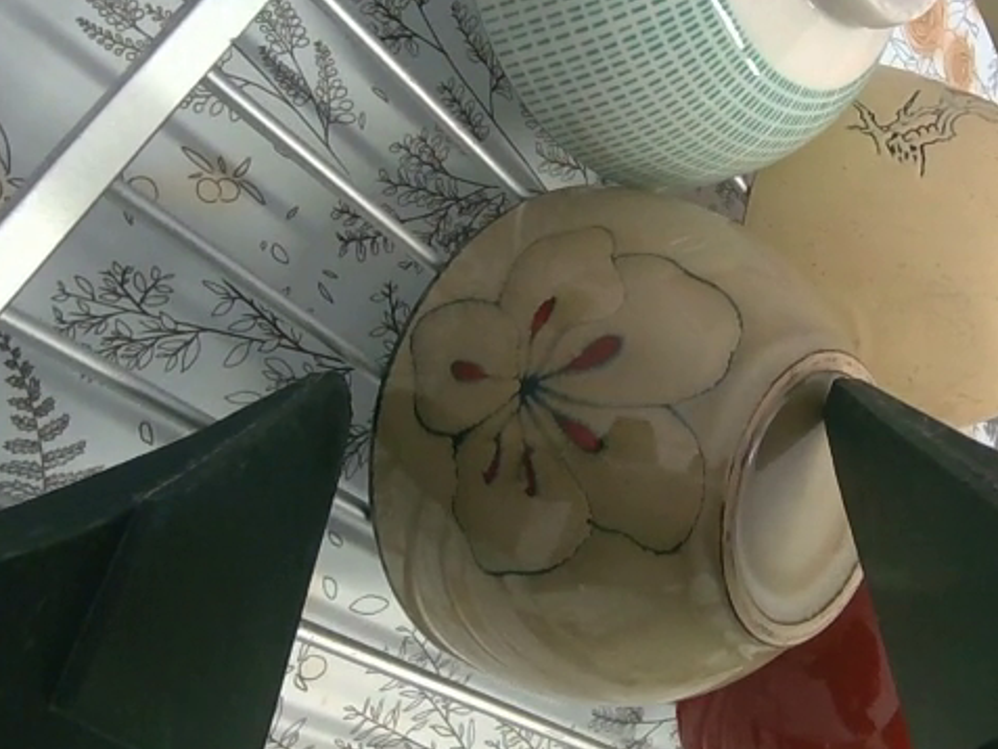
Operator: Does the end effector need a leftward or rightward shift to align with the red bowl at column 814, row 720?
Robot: Should be right.
